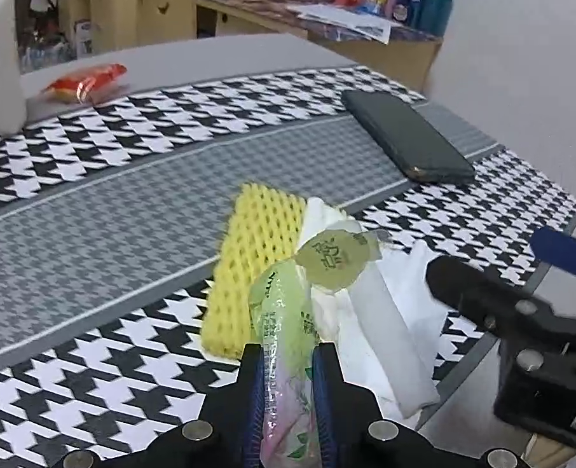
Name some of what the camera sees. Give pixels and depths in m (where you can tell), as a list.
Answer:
- green tissue pack (285, 352): 0.108 m
- yellow foam net (250, 257)

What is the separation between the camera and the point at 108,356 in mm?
157

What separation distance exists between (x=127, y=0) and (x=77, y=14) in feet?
2.947

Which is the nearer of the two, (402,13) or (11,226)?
(11,226)

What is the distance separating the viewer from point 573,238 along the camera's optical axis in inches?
6.47

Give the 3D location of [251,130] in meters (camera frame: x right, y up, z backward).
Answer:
(-0.031, 0.089, -0.328)

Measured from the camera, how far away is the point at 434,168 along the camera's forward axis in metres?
0.307

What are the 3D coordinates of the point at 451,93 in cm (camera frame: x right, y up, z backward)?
(49.7, 43.4, -107.5)

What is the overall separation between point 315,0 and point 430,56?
380 millimetres

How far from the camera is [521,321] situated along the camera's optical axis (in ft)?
0.318

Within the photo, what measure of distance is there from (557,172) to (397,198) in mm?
928

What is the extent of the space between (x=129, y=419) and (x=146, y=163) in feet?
0.616

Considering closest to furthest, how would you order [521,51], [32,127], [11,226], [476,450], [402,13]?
1. [476,450]
2. [11,226]
3. [32,127]
4. [521,51]
5. [402,13]

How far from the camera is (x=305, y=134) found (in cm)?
33.5

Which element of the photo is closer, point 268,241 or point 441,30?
point 268,241

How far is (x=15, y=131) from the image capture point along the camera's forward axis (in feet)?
0.914

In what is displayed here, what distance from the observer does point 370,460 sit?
69 mm

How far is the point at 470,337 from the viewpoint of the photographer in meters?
0.198
